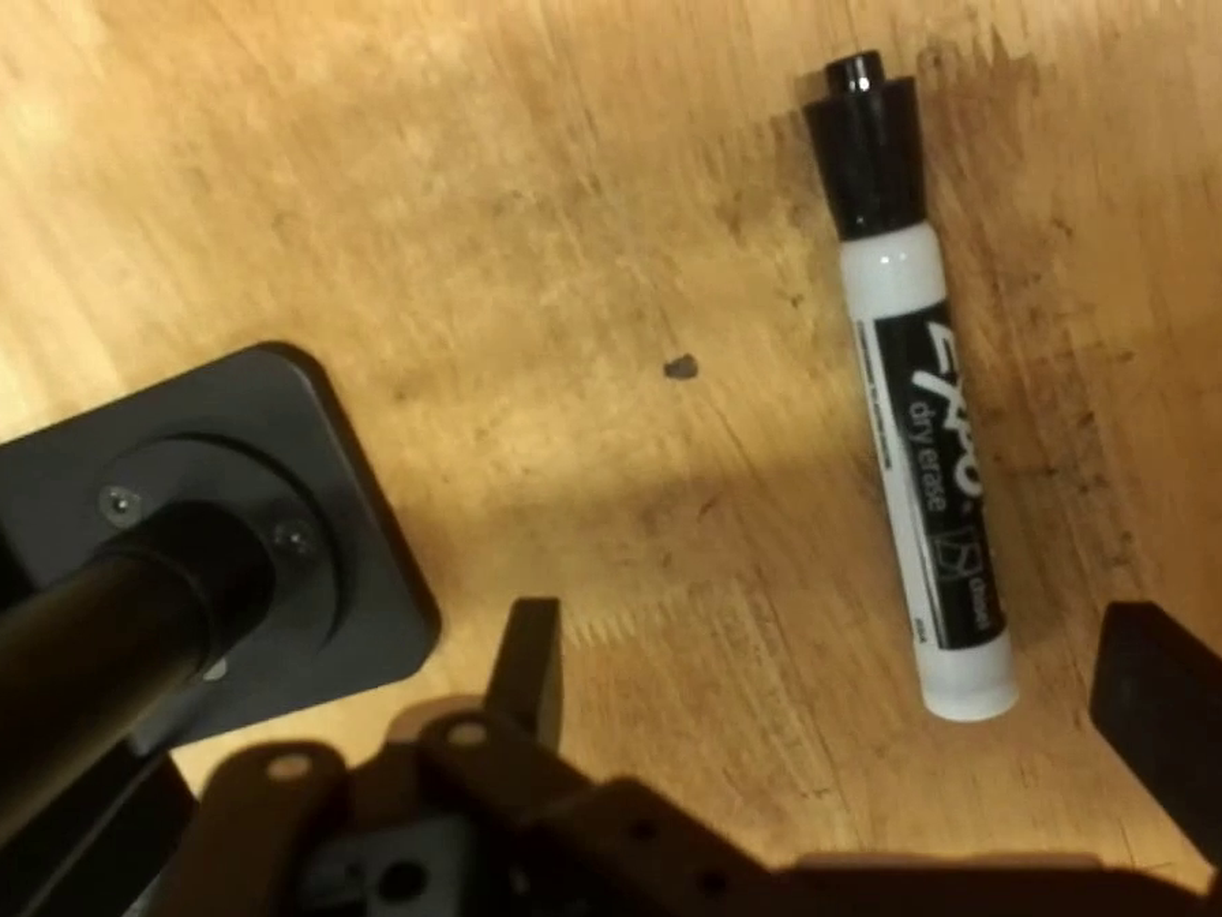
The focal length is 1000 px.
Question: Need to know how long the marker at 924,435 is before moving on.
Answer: 12 cm

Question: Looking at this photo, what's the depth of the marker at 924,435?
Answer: 17 cm

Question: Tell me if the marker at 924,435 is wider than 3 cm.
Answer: no

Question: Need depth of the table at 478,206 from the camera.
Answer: 19 cm

